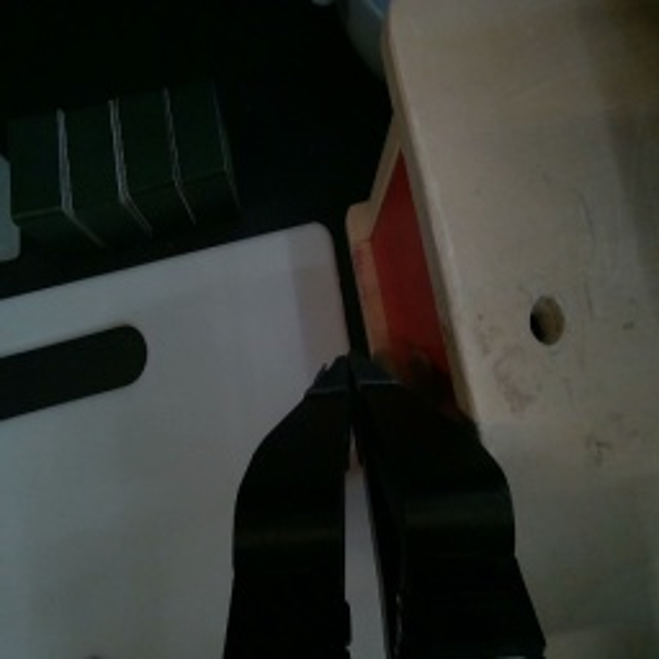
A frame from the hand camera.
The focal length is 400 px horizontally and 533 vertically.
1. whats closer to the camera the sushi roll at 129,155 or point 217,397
The sushi roll at 129,155 is closer.
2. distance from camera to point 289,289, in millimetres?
It's roughly 205mm from the lens.
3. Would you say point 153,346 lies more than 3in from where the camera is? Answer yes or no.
yes
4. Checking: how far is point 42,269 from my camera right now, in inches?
Depth: 7.7in.
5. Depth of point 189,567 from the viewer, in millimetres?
185mm.
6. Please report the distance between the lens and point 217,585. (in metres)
It's about 0.185m away.
